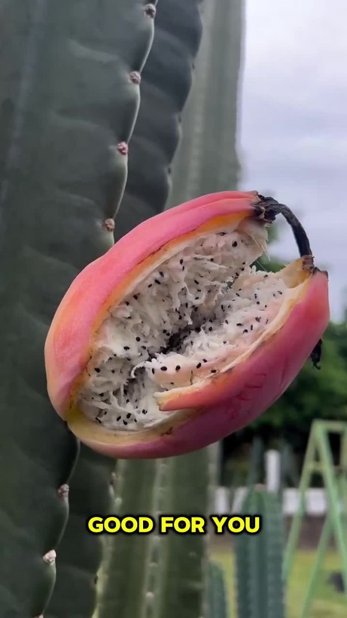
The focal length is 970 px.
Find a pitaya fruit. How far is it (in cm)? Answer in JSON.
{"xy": [184, 329], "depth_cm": 29.1}
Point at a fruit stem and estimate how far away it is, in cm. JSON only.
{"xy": [276, 209], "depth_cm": 27.9}
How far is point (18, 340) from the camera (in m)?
0.32
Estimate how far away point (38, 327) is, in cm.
31.9
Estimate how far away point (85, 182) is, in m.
0.32
